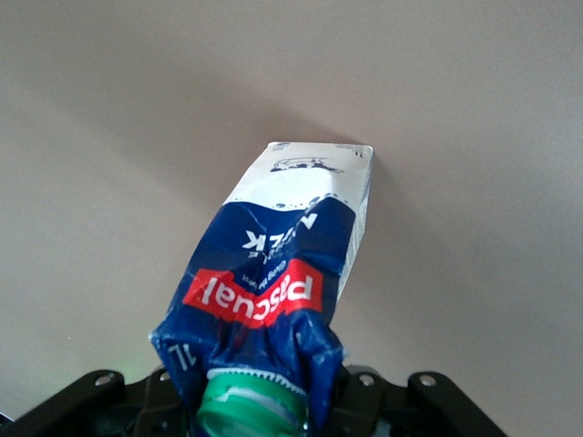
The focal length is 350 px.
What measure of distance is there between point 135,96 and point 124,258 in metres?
0.166

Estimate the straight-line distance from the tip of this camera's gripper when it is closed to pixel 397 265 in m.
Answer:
0.148

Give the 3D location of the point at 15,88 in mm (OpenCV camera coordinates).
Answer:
(-232, -110, 292)

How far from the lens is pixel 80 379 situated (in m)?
0.102

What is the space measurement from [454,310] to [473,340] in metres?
0.034

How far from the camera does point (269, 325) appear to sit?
0.100 metres

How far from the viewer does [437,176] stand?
23.8cm

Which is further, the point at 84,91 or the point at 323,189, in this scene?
the point at 84,91

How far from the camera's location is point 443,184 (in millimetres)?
239

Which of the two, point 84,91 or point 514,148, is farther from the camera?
point 84,91

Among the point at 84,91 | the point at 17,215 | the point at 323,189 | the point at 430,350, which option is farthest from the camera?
the point at 17,215

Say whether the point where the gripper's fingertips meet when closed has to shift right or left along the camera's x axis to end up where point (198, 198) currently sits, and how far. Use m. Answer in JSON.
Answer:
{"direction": "left", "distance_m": 0.069}

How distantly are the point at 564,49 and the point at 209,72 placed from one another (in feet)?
0.697

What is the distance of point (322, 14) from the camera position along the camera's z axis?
0.211 meters

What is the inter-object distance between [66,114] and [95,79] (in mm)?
47

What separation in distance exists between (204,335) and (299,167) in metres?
0.105

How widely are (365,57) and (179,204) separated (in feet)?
0.619

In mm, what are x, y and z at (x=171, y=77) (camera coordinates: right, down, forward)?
(-88, -103, 253)

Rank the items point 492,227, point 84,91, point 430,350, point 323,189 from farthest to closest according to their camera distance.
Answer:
point 430,350 → point 84,91 → point 492,227 → point 323,189

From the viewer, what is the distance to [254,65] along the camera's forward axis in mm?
235

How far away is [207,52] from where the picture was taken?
0.784 ft

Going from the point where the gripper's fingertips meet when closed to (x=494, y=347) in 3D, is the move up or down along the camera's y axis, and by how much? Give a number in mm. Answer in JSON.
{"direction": "down", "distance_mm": 46}

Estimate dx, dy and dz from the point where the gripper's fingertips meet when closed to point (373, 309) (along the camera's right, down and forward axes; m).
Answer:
(0.080, 0.017, 0.139)

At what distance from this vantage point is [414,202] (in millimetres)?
250

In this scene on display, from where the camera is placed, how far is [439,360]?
31.1cm

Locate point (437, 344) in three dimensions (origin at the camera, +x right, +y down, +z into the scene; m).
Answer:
(0.124, 0.108, 0.303)

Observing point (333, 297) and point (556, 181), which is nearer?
point (333, 297)
